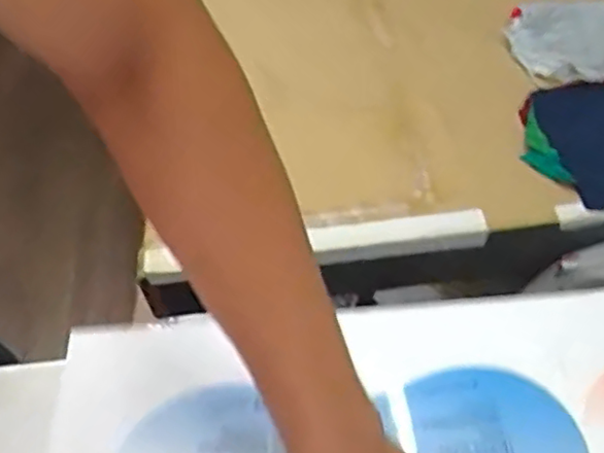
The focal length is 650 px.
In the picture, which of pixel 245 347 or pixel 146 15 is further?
pixel 245 347

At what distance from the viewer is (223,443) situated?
16.35 inches

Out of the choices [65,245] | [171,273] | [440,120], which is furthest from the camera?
[65,245]

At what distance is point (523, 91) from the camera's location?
68.1 centimetres

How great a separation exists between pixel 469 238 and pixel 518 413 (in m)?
0.20

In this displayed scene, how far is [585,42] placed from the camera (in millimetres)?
706

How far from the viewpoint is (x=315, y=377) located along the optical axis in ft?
1.06

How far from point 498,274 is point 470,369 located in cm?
19.1

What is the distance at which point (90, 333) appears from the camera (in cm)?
46.9

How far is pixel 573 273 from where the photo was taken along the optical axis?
1.961 ft

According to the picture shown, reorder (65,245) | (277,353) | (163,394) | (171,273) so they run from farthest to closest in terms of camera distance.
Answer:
(65,245), (171,273), (163,394), (277,353)

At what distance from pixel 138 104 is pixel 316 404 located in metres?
0.17

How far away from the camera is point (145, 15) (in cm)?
28.0

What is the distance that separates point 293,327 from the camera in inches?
12.36

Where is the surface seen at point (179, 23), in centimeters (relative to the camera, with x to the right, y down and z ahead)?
(-5.2, -8.6, 28.7)

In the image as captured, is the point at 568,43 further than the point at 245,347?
Yes

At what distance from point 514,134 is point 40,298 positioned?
115.6cm

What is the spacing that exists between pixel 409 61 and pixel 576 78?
18.0cm

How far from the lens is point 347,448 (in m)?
0.34

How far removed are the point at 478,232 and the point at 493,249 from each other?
0.03m

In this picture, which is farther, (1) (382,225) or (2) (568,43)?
(2) (568,43)

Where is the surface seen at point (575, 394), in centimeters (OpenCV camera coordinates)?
(18.7, 11.5, 42.8)

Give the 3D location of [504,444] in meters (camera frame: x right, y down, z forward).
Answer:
(0.133, 0.143, 0.412)
